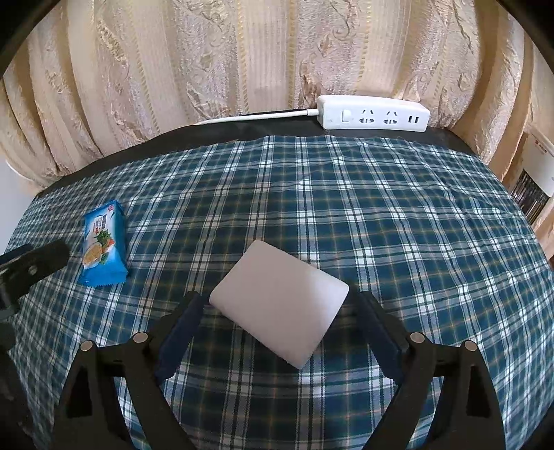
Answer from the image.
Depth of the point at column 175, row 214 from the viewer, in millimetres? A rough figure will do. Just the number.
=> 184
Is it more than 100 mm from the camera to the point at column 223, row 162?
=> Yes
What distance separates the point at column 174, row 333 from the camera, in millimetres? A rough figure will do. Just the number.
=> 72
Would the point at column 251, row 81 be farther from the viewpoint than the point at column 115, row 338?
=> Yes
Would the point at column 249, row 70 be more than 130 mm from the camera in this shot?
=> Yes
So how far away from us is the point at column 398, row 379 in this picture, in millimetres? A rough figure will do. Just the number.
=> 53
